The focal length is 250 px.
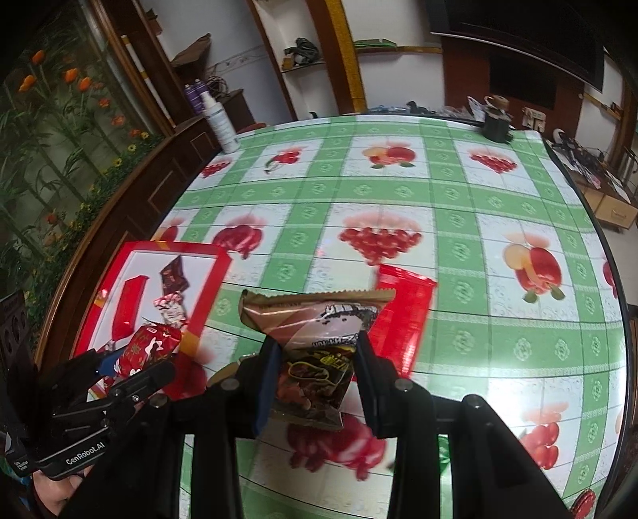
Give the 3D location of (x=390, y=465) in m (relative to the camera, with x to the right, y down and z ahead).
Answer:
(0.062, 0.157, 0.150)

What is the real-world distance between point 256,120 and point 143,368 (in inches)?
71.02

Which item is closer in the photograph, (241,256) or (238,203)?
(241,256)

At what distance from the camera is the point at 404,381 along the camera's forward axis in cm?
7.8

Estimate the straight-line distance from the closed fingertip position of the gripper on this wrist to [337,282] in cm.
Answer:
13.3

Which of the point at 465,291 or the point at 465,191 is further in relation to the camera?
the point at 465,191

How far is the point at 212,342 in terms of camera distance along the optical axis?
0.256 m

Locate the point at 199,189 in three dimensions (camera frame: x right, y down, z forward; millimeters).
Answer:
(-250, -186, 463)

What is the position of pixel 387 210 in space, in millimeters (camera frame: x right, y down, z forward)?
(92, -83, 295)

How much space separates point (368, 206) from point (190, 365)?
0.296 meters

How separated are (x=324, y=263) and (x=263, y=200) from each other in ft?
0.557

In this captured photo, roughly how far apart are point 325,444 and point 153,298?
0.999 feet

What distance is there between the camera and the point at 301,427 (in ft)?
0.612

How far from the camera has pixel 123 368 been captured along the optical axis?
0.440 feet

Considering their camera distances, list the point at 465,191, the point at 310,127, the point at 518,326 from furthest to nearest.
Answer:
the point at 310,127 → the point at 465,191 → the point at 518,326

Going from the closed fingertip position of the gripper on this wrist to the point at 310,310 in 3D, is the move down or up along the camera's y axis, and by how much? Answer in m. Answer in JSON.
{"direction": "up", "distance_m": 0.021}

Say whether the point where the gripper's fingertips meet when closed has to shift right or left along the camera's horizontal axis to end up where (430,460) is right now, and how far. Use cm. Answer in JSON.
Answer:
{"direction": "right", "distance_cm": 2.8}

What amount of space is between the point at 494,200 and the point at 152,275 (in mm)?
529

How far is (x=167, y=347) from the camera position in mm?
152

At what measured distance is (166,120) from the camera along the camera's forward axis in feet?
3.126

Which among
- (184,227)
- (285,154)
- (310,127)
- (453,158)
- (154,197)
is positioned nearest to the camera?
(453,158)

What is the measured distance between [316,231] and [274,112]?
1.538 metres

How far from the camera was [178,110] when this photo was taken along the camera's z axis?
3.560 feet

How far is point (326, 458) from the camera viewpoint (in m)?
0.167

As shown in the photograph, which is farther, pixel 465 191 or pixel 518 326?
pixel 465 191

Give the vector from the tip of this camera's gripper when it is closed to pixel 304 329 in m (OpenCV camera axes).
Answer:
(-0.006, -0.012, -0.020)

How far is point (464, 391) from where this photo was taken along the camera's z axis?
0.546 ft
